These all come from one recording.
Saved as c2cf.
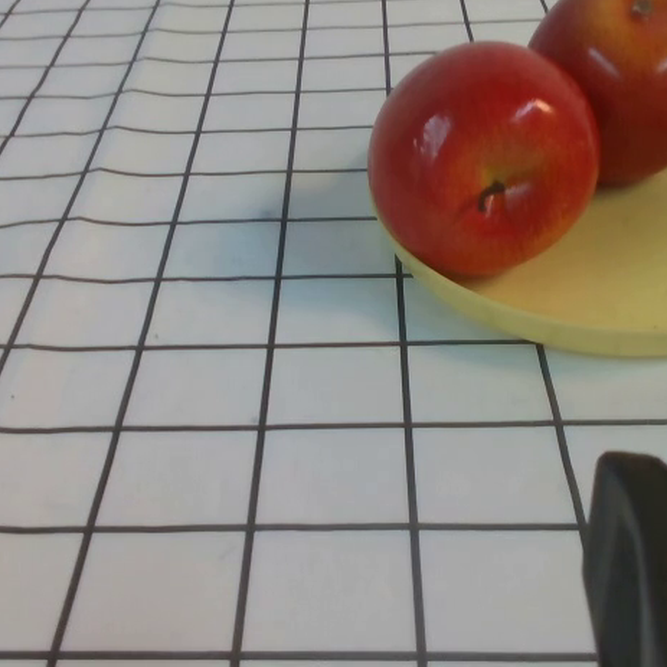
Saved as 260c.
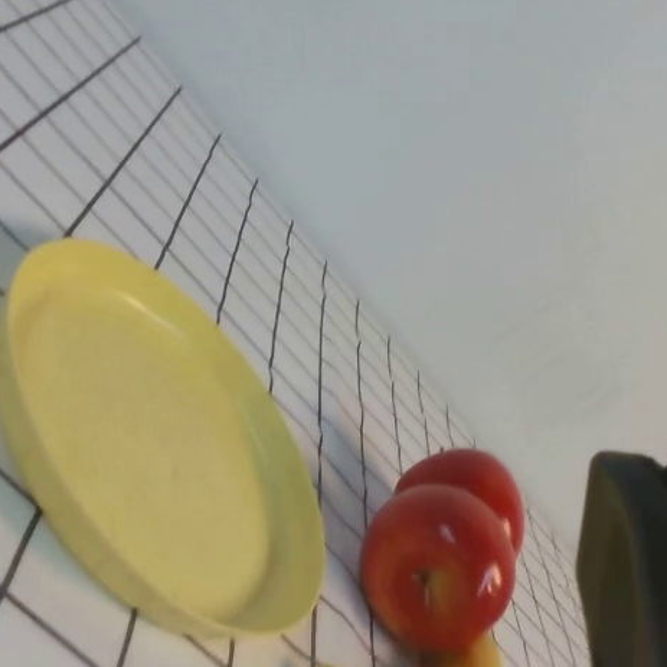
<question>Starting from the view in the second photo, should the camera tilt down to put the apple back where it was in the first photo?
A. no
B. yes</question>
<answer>B. yes</answer>
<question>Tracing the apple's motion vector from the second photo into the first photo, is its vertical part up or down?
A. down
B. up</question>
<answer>B. up</answer>
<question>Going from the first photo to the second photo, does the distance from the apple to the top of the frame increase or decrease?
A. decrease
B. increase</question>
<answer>B. increase</answer>
